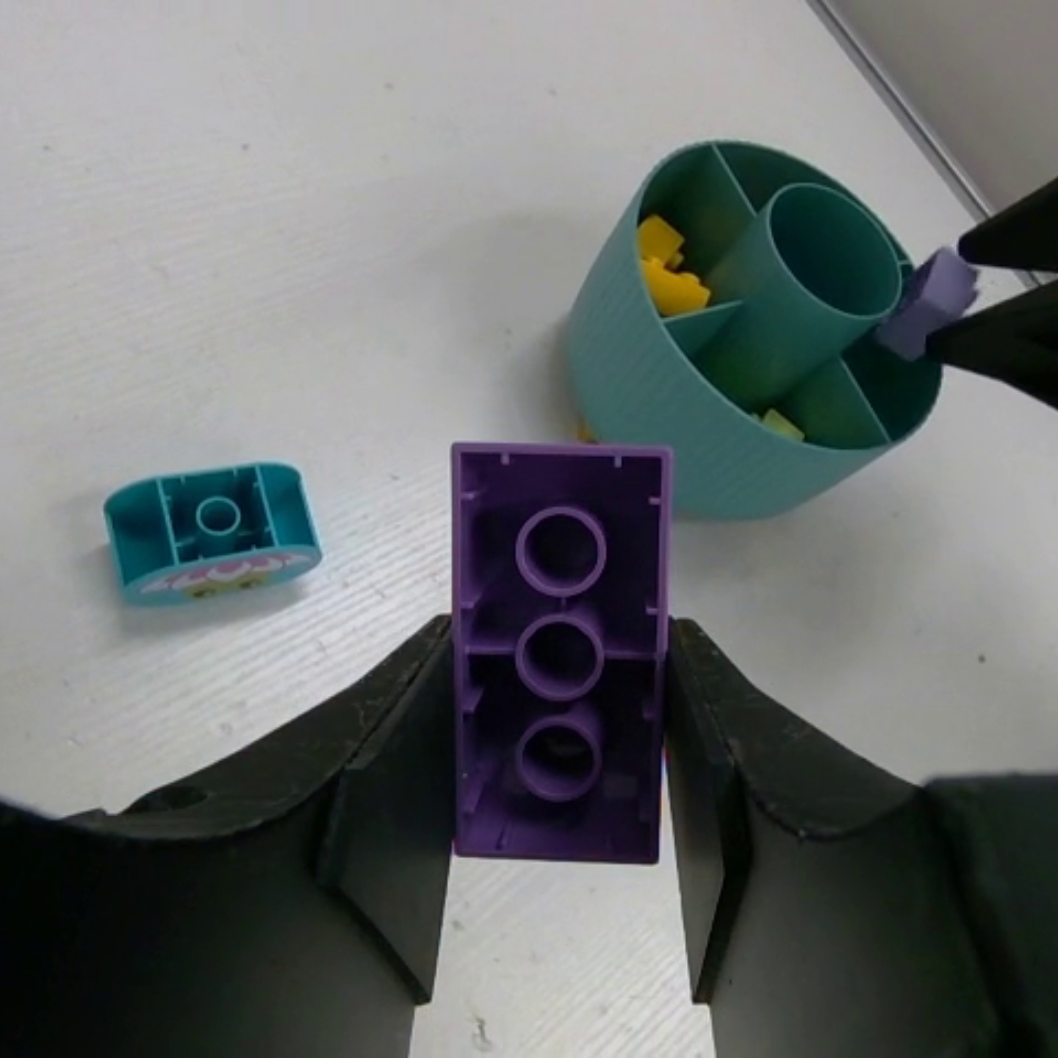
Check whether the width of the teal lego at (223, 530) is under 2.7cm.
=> No.
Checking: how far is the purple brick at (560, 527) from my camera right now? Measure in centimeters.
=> It's roughly 13.0cm from the lens.
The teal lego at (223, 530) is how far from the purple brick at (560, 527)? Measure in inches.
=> Roughly 7.5in in a straight line.
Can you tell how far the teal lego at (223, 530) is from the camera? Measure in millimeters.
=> About 282mm from the camera.
